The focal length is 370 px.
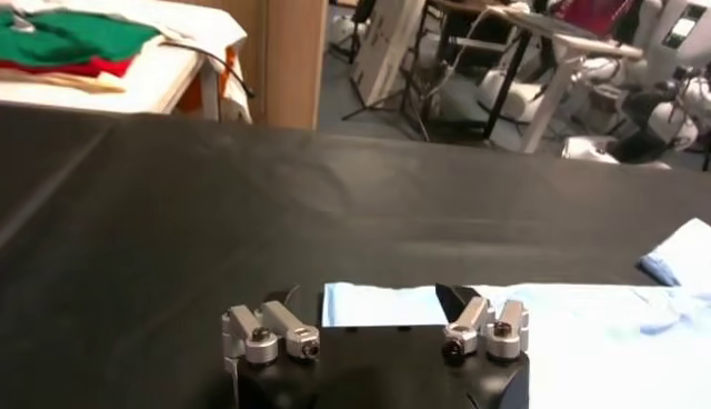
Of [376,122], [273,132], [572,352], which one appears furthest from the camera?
[376,122]

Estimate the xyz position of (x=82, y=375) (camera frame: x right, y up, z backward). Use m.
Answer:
(-0.152, -0.094, -0.201)

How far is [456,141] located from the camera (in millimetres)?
2299

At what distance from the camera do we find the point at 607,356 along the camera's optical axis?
263 millimetres

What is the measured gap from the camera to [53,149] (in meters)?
0.349

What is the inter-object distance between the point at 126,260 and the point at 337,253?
0.516 ft

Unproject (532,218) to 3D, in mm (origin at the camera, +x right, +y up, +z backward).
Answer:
(189, -14, -390)

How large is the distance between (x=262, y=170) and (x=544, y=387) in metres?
0.304

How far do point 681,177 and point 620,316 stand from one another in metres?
0.381

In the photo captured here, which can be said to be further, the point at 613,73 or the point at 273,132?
the point at 613,73

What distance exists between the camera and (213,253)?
0.927ft

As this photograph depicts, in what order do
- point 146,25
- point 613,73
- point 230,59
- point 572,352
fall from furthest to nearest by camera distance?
point 613,73 > point 230,59 > point 146,25 > point 572,352

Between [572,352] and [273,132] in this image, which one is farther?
[273,132]

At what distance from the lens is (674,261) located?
0.361m

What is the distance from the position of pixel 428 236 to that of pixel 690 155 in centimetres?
243.7

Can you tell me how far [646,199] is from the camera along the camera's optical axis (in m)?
0.462

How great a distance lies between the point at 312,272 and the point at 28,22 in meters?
0.518

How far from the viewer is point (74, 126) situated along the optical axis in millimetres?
384

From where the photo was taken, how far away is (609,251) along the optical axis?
365 mm

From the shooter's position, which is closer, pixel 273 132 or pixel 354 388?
pixel 354 388

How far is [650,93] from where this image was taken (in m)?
1.275

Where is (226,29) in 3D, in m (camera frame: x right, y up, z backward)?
(-0.301, 0.406, -0.836)

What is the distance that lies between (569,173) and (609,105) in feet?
9.857
